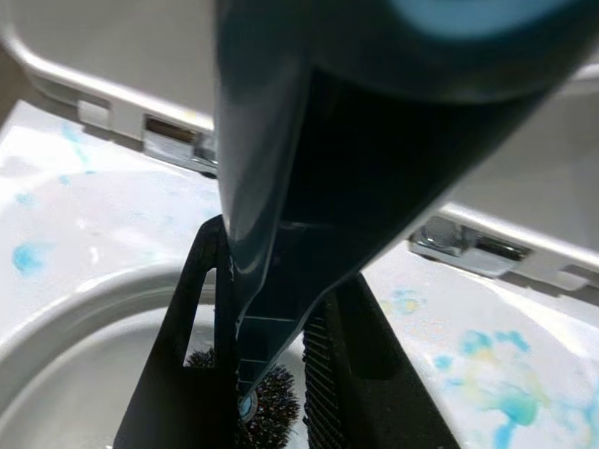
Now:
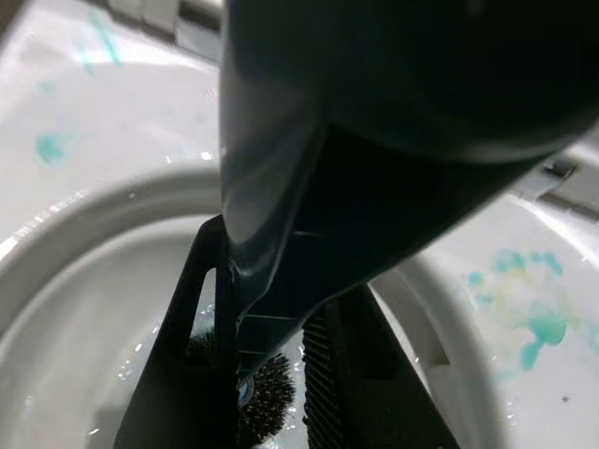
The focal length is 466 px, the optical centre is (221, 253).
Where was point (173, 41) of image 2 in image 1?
[142, 149]
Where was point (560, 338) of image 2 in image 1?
[532, 418]
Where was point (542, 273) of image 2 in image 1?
[508, 352]
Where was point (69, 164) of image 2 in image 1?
[45, 273]
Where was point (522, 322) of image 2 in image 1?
[493, 404]
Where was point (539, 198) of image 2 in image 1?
[500, 276]
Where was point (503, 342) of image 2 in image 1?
[476, 426]
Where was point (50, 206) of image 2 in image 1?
[26, 316]
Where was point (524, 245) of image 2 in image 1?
[489, 325]
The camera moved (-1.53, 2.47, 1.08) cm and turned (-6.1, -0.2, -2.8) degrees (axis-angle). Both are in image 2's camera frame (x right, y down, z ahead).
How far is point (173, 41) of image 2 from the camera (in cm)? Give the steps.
Same point in image 1: (142, 149)
Lens distortion: small
Corrected for the turn = (142, 149) rotated by (6.1, 0.2, 2.8) degrees = (148, 92)
Disparity in y = 92 − 41 = 51 px
Pixels from centre = 92 − 253 = -161 px
Depth = (focal length × move down − pixels from centre × move ahead) / disparity = (466 × 2.47 − (-161) × 1.08) / 51 = (1151.02 − (-173.88)) / 51 = 1324.9 / 51 = 26.0 cm
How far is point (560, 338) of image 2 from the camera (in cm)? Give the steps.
Same point in image 1: (532, 418)
Lens distortion: small
Corrected for the turn = (532, 418) rotated by (6.1, 0.2, 2.8) degrees = (517, 379)
Disparity in x = 517 − 560 = -43 px
Pixels from centre = 517 − 221 = 296 px
Depth = (focal length × move right − pixels from centre × move ahead) / disparity = (466 × (-1.53) − 296 × 1.08) / (-43) = (-712.98 − 319.68) / (-43) = -1032.66 / (-43) = 24.0 cm
